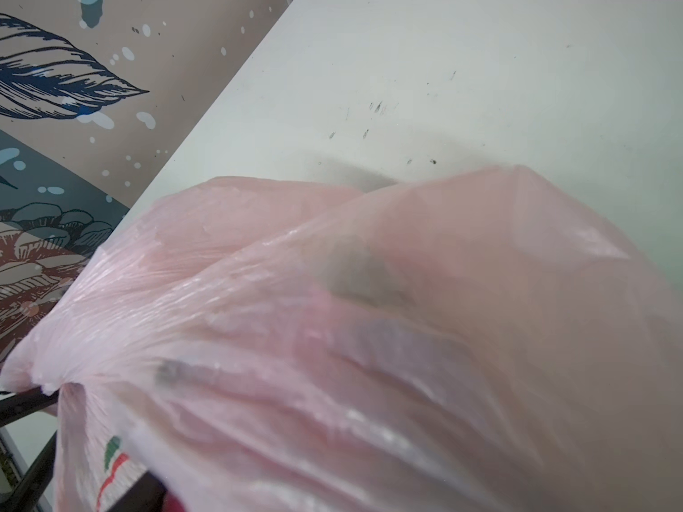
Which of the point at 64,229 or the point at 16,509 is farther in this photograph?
the point at 64,229

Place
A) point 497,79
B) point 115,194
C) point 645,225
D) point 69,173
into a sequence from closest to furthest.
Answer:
point 645,225 < point 497,79 < point 69,173 < point 115,194

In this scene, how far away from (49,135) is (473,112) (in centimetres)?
48.7

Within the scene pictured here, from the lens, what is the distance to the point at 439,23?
37.8 centimetres

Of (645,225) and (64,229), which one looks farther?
(64,229)

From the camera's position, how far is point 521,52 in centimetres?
33.1

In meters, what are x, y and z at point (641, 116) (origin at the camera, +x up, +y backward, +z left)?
(0.119, -0.273, -0.272)

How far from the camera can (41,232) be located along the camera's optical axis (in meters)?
0.38

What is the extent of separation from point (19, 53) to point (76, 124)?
75mm

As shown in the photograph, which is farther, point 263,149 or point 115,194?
point 115,194

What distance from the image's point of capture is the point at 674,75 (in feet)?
0.92

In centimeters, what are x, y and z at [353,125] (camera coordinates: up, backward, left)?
(14.3, -35.0, -1.4)

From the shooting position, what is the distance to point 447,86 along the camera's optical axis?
13.31 inches

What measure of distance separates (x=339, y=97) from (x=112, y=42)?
287 millimetres

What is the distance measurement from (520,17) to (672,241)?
28.1cm

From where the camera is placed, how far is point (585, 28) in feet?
1.06

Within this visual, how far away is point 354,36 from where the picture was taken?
40.8cm

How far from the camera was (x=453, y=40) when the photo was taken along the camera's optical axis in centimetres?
36.2

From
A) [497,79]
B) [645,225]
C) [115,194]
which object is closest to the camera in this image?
[645,225]

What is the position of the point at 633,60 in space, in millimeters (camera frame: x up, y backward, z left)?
(181, -295, -288)

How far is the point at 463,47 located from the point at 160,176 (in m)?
0.41

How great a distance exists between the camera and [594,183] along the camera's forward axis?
26.2cm

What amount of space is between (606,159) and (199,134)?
460mm
